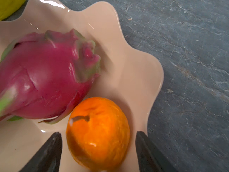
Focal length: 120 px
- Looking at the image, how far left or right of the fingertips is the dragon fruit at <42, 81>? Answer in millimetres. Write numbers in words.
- Forty-six millimetres left.
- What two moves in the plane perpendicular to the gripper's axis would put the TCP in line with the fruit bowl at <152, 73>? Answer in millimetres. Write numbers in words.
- Fifty-five millimetres right, then thirty-three millimetres up.
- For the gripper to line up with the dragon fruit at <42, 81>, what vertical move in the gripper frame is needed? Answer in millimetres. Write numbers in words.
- Thirty-seven millimetres up.
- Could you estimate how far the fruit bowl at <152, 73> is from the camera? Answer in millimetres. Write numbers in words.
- One hundred nineteen millimetres.
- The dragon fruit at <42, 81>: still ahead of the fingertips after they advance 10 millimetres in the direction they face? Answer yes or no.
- Yes.
